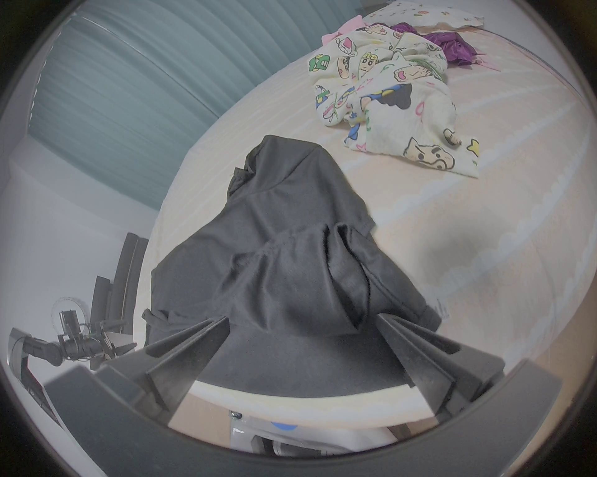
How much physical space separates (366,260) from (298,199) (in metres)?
0.11

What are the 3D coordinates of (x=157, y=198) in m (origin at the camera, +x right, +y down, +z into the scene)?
(-1.954, -0.562, 1.762)

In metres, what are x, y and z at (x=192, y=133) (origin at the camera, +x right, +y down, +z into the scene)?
(-1.047, -1.051, 1.242)

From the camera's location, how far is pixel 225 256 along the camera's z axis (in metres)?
0.22

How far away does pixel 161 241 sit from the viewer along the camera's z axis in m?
0.49

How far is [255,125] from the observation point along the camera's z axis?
0.39 meters

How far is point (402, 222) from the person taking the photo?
0.404ft

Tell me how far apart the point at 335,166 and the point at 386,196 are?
0.06m

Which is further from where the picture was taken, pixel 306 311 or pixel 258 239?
pixel 258 239

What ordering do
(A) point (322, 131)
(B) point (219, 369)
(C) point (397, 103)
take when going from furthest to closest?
(A) point (322, 131), (B) point (219, 369), (C) point (397, 103)

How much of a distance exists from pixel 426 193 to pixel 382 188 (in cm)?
4.2

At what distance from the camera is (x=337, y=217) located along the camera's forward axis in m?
0.14

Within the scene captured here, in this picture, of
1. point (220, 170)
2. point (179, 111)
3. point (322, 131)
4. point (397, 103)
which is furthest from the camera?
point (179, 111)

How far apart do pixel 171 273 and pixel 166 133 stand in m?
1.74

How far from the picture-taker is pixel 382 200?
0.14 m

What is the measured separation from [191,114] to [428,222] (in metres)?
1.86

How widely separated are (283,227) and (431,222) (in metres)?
0.14

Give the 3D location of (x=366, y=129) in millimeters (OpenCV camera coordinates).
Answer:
(74, -118, 146)

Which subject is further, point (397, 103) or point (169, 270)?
point (169, 270)

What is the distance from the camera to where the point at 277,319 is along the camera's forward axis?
0.405ft

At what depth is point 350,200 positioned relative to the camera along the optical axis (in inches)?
5.44

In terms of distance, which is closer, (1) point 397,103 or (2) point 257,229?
(1) point 397,103

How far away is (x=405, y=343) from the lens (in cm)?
5.7
